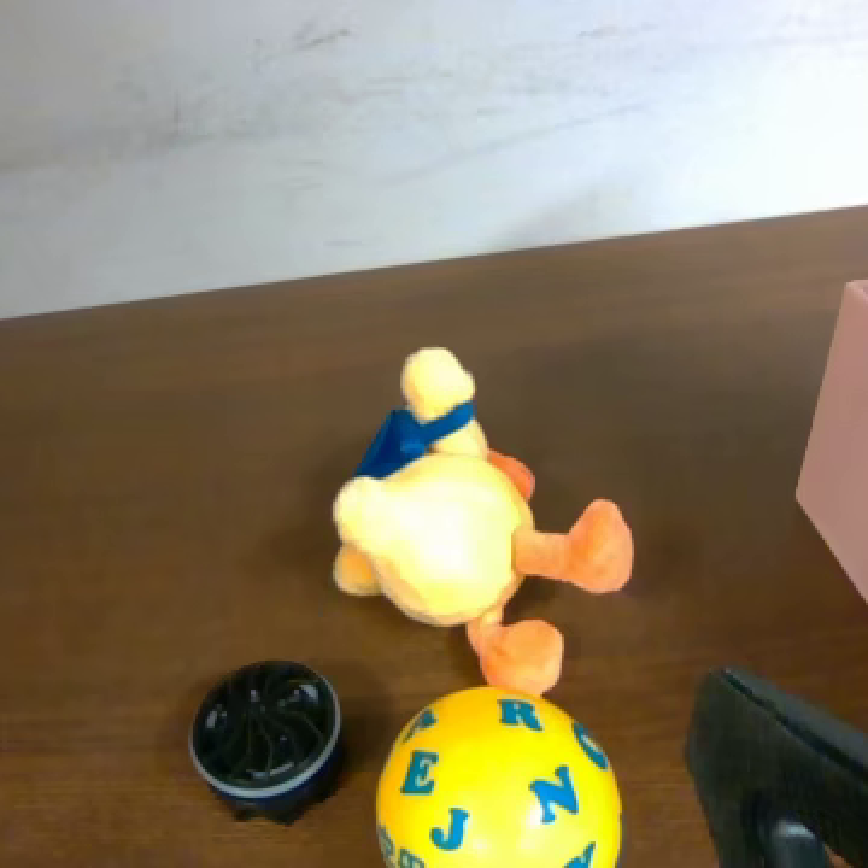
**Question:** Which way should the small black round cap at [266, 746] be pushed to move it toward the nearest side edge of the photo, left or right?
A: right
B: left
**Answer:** B

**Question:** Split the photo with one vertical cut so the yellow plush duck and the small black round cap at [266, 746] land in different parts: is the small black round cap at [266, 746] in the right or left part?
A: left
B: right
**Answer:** A

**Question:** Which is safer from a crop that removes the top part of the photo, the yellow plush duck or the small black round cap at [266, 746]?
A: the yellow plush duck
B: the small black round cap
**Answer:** B

